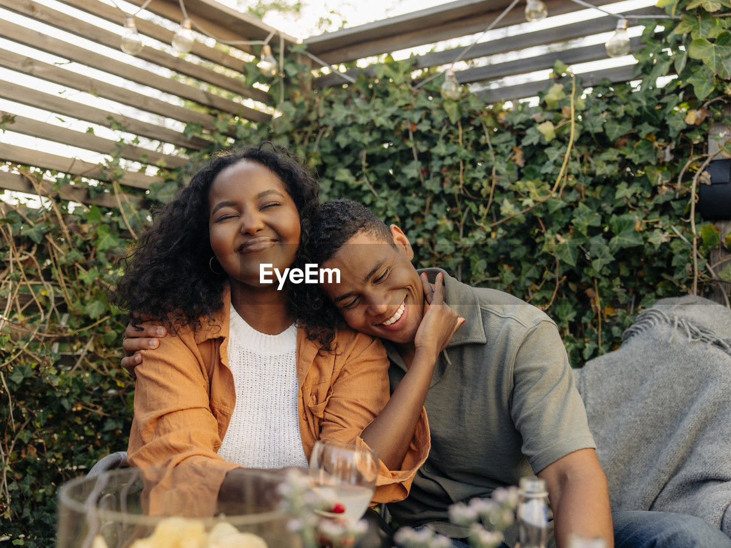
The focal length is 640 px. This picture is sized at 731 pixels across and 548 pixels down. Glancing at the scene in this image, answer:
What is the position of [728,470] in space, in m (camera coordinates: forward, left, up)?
(1.72, -0.97, -0.53)

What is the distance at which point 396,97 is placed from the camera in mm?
3272

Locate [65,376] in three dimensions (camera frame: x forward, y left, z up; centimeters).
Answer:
(278, 130, -45)

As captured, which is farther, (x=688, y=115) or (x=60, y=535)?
(x=688, y=115)

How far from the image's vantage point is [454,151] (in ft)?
10.1

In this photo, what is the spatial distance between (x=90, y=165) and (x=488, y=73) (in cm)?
197

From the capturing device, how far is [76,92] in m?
3.03

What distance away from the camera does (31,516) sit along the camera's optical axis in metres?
2.64

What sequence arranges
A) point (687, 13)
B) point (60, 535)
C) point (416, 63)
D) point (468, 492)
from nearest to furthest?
1. point (60, 535)
2. point (468, 492)
3. point (687, 13)
4. point (416, 63)

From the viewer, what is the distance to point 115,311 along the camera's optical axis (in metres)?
2.91

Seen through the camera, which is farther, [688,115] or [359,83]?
[359,83]

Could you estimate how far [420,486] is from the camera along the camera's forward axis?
1791 millimetres

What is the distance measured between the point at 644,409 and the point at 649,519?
597 mm

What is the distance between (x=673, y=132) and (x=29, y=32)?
9.07 feet

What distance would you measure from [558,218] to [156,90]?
218 cm

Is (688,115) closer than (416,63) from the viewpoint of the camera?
Yes

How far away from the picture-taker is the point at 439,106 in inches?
125

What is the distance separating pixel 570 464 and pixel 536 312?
1.56 feet

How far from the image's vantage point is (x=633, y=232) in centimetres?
261

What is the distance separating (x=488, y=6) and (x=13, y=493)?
3076mm

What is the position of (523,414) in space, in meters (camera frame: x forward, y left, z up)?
(1.57, -0.39, -0.34)

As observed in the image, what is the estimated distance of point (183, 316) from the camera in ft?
5.84

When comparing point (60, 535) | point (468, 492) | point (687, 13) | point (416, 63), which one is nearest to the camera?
point (60, 535)
